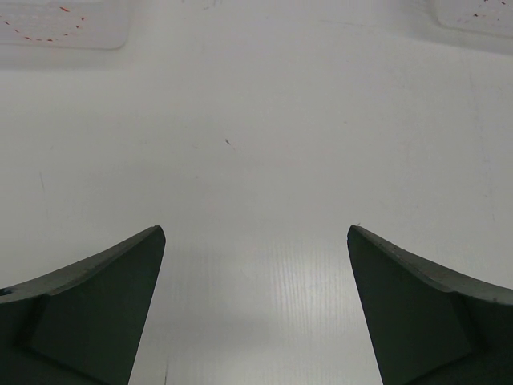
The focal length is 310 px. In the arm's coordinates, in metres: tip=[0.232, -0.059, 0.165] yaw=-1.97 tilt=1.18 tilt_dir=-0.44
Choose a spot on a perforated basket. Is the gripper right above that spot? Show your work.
Perforated basket: at (74, 23)
Spot straight below the gripper: (231, 265)
Offset right in the picture ≈ -0.174 m
Offset up in the picture ≈ 0.259 m
Picture right, in the arm's axes = (cos(yaw), sin(yaw)) = (cos(-1.97), sin(-1.97)) = (-0.389, -0.921)
Picture up, in the arm's axes = (-sin(yaw), cos(yaw)) = (0.921, -0.389)
Move = offset right × picture right + offset up × picture up = -0.174 × (-0.389, -0.921) + 0.259 × (0.921, -0.389) = (0.306, 0.060) m
Goal = tip + move = (0.232, -0.059) + (0.306, 0.060) = (0.538, 0.001) m
Length of the move = √(0.306² + 0.060²) = 0.312 m
Lined up (within 0.02 m)? 0.312 ≥ 0.02, so no
